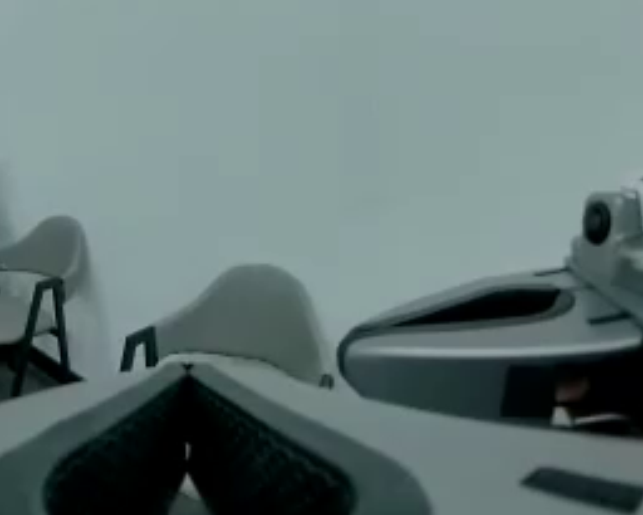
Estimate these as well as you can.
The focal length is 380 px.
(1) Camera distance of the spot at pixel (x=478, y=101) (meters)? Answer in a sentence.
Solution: I'd estimate 0.954 metres.
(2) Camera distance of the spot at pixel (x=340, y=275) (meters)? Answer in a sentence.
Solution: I'd estimate 1.106 metres.
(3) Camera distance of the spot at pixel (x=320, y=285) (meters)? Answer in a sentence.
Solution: I'd estimate 1.122 metres.
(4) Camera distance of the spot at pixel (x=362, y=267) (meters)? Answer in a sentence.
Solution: I'd estimate 1.087 metres.
